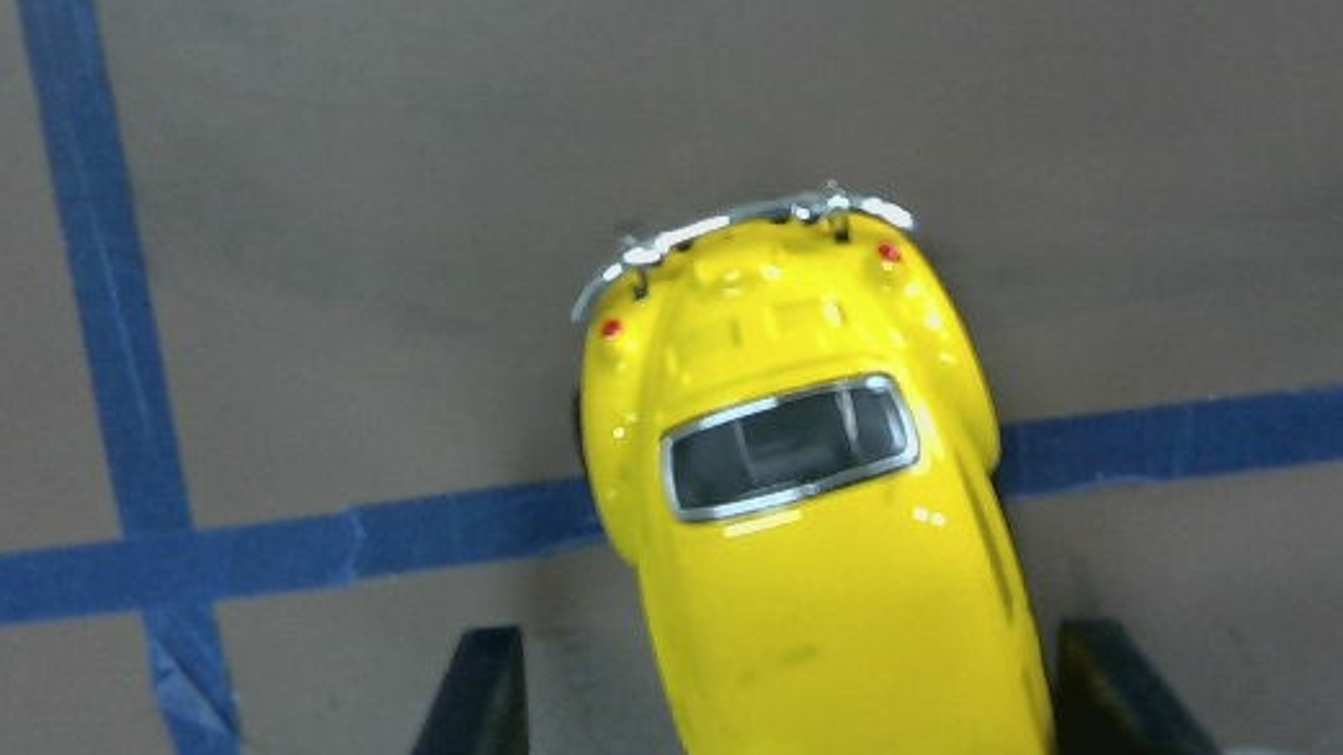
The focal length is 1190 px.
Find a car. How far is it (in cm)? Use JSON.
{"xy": [787, 423], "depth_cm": 12.6}
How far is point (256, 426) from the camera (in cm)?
15.7
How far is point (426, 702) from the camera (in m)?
0.161
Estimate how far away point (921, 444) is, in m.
0.125
